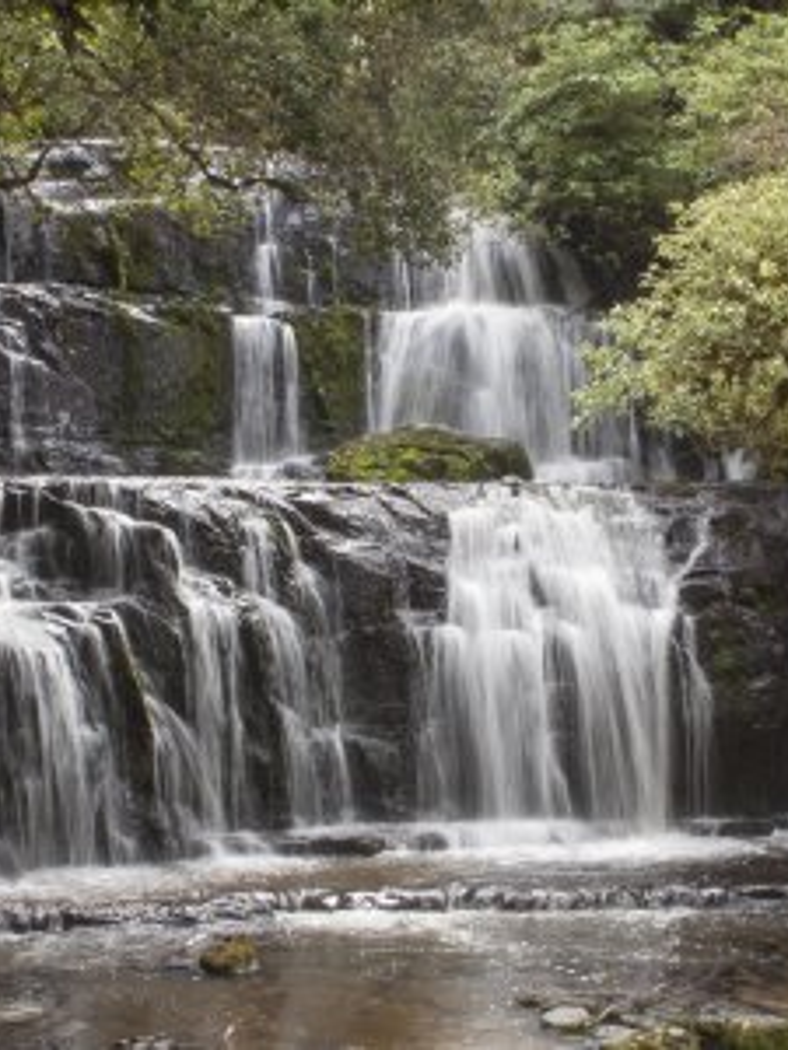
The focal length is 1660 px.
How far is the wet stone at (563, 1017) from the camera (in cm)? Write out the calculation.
Opposite edges: (539, 1019), (594, 1019)
Real size ≈ 31.1 cm
Apparent size = 594 - 539 = 55 px
Distance = focal length · real size / apparent size = 1660 · 31.1 / 55 = 938.7 cm
